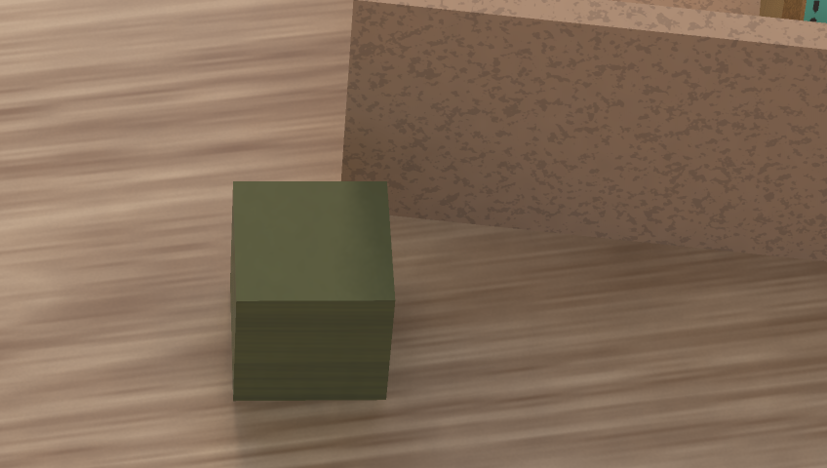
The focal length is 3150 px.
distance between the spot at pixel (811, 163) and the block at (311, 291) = 5.1 in
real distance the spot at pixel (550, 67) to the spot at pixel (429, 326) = 2.8 in
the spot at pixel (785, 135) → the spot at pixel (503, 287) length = 3.2 in
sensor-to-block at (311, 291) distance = 28.7 in
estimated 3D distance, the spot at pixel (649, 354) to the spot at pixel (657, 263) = 1.2 in
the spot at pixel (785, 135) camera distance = 30.0 in
